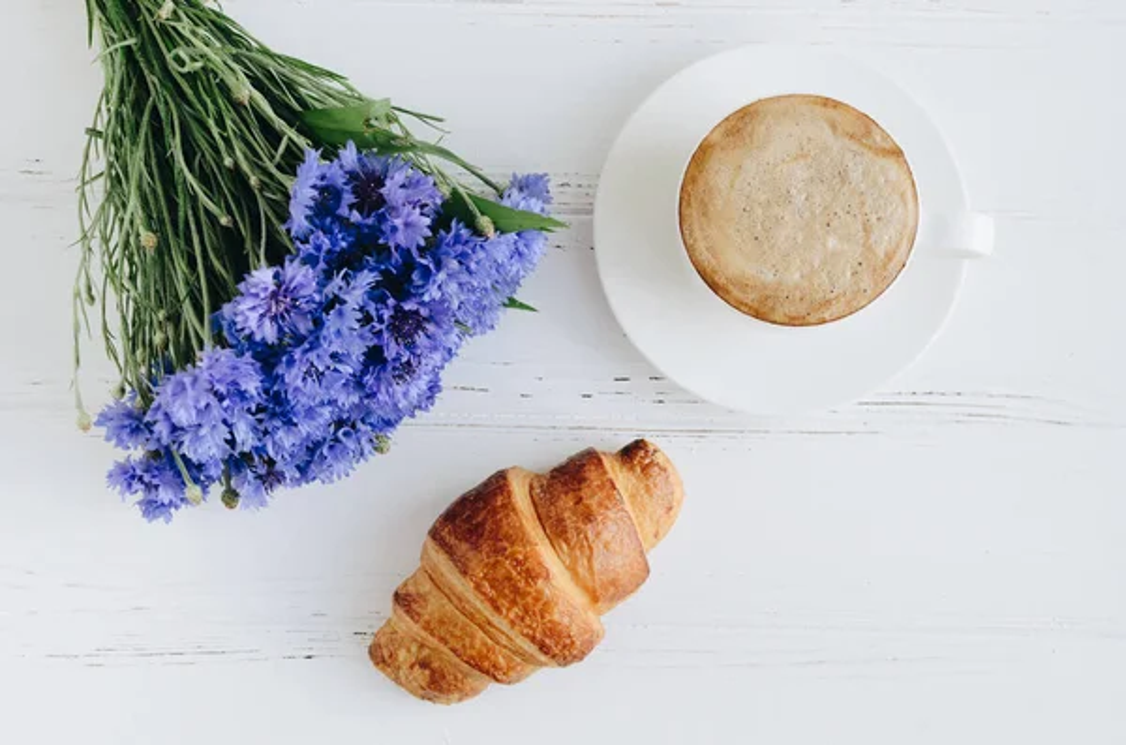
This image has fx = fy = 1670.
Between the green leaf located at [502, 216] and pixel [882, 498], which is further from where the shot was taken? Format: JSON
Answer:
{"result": "pixel [882, 498]"}
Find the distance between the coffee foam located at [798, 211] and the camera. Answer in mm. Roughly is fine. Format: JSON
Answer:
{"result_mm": 635}
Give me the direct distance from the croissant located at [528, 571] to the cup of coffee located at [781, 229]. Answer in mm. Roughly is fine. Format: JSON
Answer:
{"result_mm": 167}
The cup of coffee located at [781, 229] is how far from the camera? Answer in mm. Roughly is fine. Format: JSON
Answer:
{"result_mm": 634}
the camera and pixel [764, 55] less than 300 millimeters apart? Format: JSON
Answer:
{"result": false}
